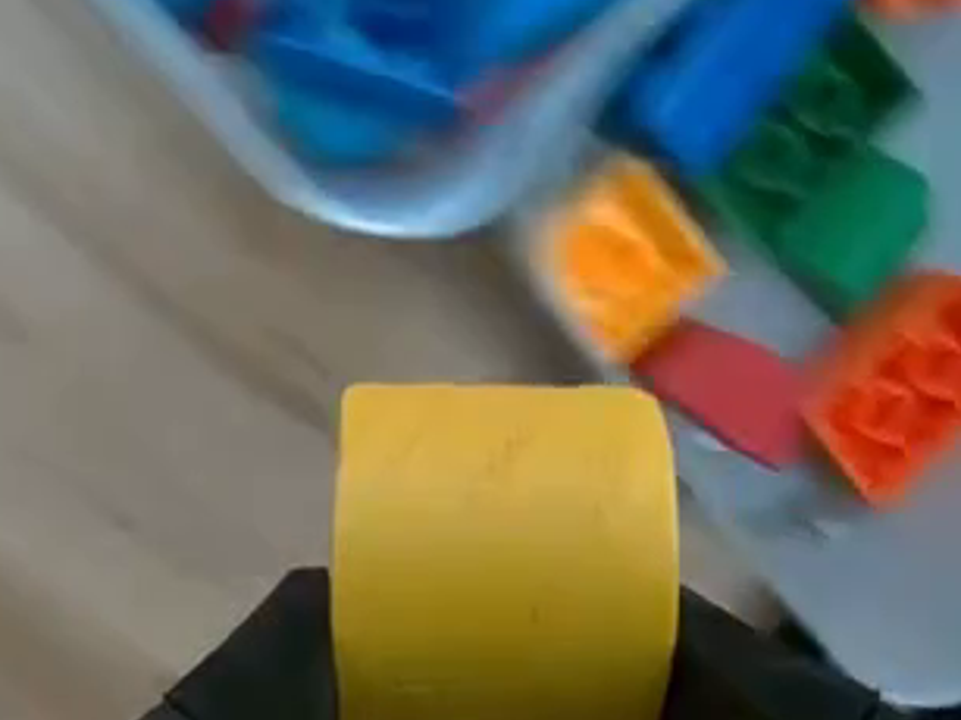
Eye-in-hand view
1. Is the yellow block at column 505, row 565 or the red block at column 730, row 392 the nearer one? Return JSON.
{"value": "yellow block"}
2. In this image, is the small yellow-orange block at column 630, row 248 narrower than 2.5 inches? Return JSON.
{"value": true}
3. Is it the blue block at column 730, row 45 or the orange block at column 912, row 380 that's closer to the camera? Return JSON.
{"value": "blue block"}
